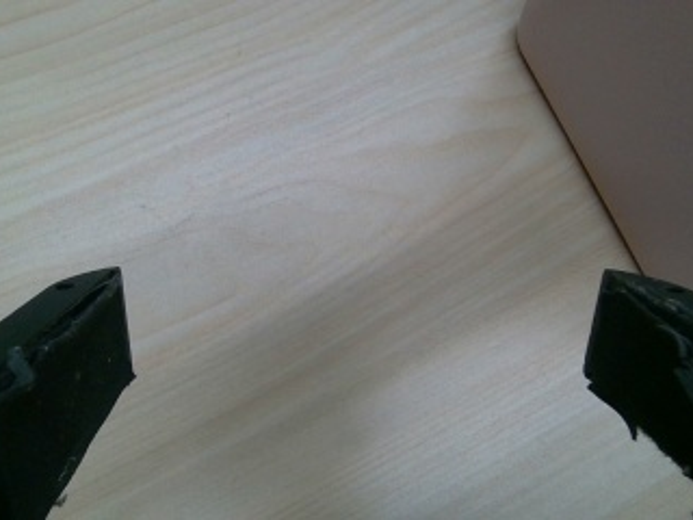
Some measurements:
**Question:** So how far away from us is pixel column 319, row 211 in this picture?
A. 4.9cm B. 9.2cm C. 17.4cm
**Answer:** C. 17.4cm

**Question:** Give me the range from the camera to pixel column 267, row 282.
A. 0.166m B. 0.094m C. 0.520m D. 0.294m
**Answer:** A. 0.166m

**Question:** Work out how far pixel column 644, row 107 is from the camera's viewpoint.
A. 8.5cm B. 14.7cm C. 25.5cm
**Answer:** B. 14.7cm

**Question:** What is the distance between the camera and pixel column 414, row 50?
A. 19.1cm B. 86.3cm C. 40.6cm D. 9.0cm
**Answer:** A. 19.1cm

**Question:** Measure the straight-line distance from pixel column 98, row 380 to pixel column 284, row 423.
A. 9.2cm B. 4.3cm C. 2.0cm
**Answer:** A. 9.2cm

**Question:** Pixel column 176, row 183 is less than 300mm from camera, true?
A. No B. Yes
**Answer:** B. Yes

